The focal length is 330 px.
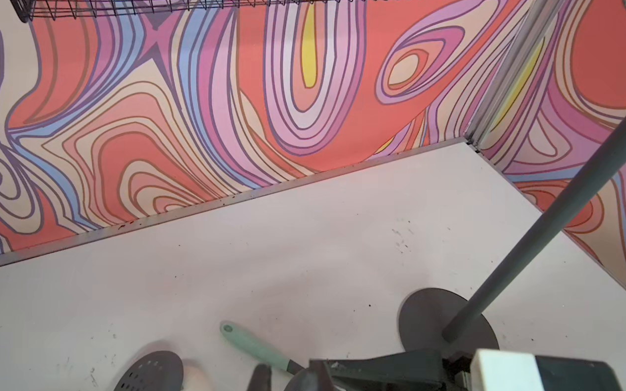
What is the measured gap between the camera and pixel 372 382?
0.211m

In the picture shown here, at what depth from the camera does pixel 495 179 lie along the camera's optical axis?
745 mm

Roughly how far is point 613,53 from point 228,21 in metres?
0.636

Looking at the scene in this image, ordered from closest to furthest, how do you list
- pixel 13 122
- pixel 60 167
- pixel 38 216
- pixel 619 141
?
1. pixel 619 141
2. pixel 13 122
3. pixel 60 167
4. pixel 38 216

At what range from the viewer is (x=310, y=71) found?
1.816 ft

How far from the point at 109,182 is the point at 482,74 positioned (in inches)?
29.72

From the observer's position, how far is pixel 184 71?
460mm

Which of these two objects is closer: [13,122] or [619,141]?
[619,141]

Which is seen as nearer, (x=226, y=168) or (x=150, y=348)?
(x=150, y=348)

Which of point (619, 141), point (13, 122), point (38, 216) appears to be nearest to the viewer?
point (619, 141)

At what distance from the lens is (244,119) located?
556 mm

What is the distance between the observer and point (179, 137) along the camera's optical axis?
20.48 inches

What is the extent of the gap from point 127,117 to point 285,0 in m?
0.273

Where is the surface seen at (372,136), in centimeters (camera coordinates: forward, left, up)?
(71.9, -12.2, 11.8)

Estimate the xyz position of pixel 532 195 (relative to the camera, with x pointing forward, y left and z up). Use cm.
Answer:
(78.3, -48.2, 0.0)

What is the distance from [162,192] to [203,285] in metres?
0.183

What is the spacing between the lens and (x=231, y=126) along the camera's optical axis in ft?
1.812

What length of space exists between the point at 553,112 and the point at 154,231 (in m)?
0.793

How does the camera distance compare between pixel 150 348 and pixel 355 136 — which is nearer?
pixel 150 348

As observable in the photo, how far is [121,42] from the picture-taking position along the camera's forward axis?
0.401 meters

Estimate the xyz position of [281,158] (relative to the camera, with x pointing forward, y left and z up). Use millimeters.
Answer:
(649, 65, 68)

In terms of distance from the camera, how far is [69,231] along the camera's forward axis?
531 mm

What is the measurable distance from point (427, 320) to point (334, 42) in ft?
1.396
